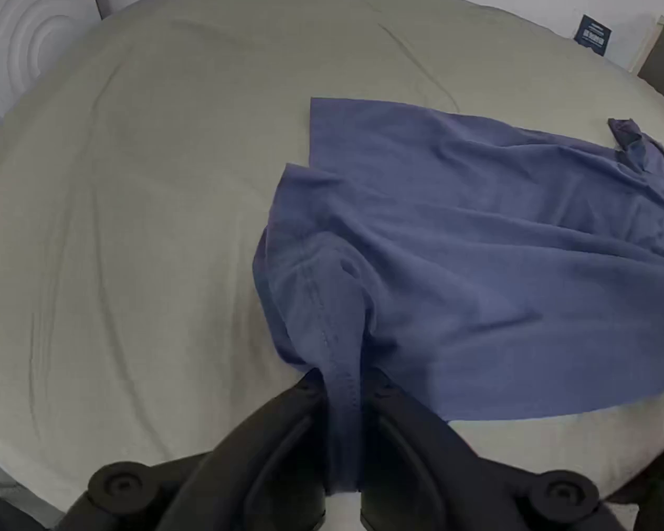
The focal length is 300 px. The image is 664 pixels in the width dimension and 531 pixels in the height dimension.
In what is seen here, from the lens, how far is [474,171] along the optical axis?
0.719ft

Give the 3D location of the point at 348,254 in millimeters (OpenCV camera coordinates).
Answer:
(9, -6, 171)

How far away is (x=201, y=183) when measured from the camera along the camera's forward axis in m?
0.22

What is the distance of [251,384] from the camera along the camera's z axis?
0.16 meters

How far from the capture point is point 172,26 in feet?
1.33

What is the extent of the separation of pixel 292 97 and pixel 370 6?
16.99 inches

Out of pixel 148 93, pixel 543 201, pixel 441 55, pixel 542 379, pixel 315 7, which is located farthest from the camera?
pixel 315 7

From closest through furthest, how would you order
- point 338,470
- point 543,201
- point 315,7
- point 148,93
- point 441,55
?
point 338,470
point 543,201
point 148,93
point 441,55
point 315,7

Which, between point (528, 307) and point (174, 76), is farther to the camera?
point (174, 76)

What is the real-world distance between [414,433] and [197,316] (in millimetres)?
150

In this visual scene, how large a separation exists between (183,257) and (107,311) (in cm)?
7.0

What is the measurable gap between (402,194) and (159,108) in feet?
0.92

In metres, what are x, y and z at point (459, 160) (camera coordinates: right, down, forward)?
(0.106, -0.087, 0.223)

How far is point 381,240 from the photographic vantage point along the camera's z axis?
0.18m

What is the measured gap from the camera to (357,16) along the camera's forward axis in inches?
16.05

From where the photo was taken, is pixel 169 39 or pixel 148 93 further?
pixel 169 39

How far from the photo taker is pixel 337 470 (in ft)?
0.29

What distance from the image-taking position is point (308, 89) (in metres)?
0.28

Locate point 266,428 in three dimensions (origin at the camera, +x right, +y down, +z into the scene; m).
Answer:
(-0.018, 0.044, 0.072)

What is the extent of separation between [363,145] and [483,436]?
23.0 cm

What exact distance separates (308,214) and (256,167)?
0.07m

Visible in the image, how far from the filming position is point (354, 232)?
0.596 ft
